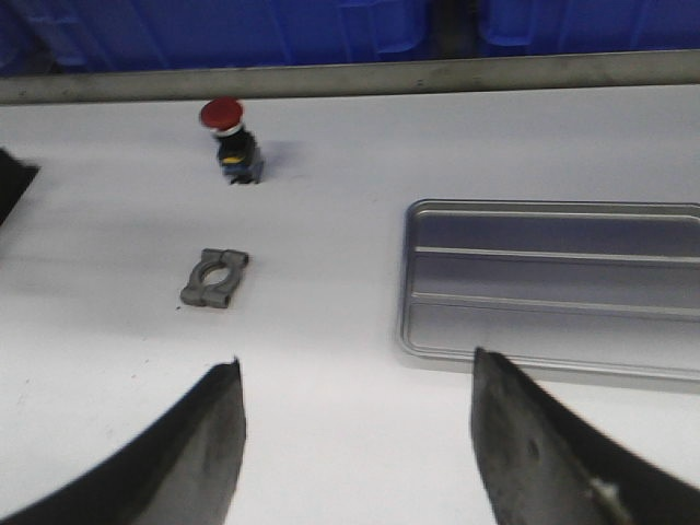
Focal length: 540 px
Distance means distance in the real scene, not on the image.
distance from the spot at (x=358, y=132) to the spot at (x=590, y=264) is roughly 24.7 cm
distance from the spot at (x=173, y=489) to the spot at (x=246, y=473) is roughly 29.6 cm
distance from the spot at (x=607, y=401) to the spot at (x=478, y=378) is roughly 28.3 cm
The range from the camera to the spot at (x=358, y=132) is 53.2 cm.
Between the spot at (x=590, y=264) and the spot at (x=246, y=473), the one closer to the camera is the spot at (x=246, y=473).
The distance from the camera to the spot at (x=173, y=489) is 7.5 cm.
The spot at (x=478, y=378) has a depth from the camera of 10.7 cm.
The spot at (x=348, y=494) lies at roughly 33.2 cm from the camera.
